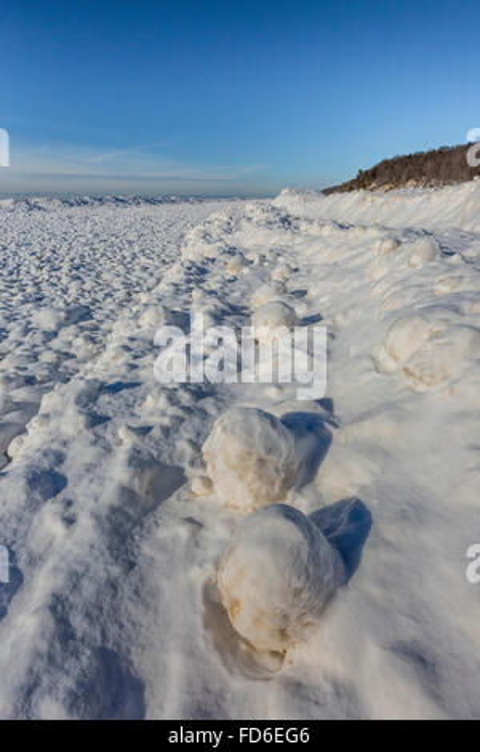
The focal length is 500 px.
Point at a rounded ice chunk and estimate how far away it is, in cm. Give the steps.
Pixel: (277, 578)
Edges: (266, 650), (288, 506)
Size in pixels = sqrt((288 - 266)^2 + (650 - 506)^2) = 146 px
Actual size ≈ 48.0 cm
Depth = focal length * actual size / size in pixels = 500 * 48.0 / 146 = 164.4 cm
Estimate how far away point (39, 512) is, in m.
2.237
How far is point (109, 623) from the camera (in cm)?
177.2
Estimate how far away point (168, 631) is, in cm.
176.3
